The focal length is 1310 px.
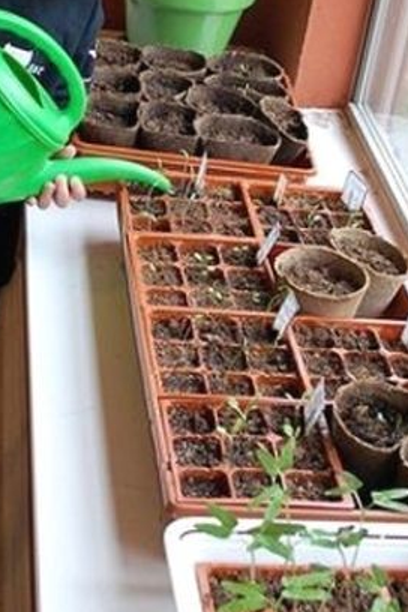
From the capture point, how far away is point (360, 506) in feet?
3.85

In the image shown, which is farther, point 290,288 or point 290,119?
point 290,119

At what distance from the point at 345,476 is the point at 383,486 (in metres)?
0.09

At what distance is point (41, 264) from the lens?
155cm

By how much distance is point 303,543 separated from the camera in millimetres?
1081

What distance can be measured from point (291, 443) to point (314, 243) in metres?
0.46

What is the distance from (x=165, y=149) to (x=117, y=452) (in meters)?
0.55

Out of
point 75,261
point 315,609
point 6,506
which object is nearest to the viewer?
point 315,609

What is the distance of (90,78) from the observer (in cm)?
163

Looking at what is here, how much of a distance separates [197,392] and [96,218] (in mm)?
436

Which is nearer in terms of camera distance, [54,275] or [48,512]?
[48,512]

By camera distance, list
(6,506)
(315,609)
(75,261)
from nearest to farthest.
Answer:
(315,609) → (75,261) → (6,506)

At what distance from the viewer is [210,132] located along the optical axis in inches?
69.0

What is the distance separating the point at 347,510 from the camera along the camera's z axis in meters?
1.15

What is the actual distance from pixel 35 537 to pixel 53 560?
0.11 feet

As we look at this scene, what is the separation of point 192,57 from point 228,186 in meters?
0.30

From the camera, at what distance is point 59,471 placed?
123 centimetres

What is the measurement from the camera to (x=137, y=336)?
138cm

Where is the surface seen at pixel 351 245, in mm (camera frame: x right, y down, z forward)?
(178, -73, 1579)

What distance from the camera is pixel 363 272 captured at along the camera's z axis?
1.47m

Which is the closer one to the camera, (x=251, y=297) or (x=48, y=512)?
(x=48, y=512)

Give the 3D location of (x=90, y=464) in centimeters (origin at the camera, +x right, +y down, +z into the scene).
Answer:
(-11, 15, 125)

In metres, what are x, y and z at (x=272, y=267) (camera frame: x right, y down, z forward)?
(0.08, -0.04, 1.52)
